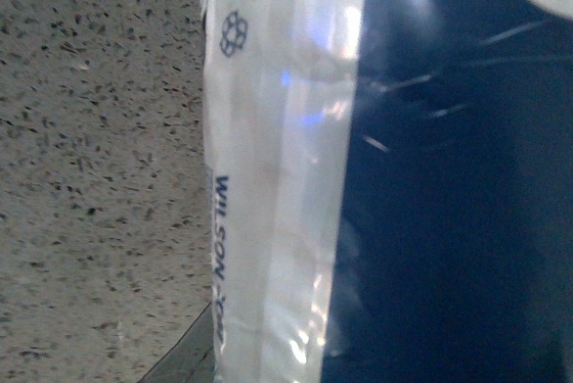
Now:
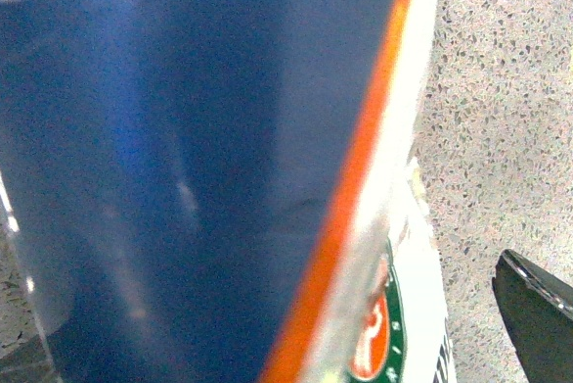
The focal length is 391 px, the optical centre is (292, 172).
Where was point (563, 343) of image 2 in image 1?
on the gripper
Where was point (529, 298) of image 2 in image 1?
on the gripper
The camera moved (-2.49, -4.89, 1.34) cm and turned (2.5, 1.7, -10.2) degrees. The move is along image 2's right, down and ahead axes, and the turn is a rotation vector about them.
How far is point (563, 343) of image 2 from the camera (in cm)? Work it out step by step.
Same point in image 1: it moves with the camera, so can't triangulate
Depth by eye ≈ 7.7 cm
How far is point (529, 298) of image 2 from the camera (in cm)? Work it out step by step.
Same point in image 1: it moves with the camera, so can't triangulate
Depth by eye ≈ 8.5 cm
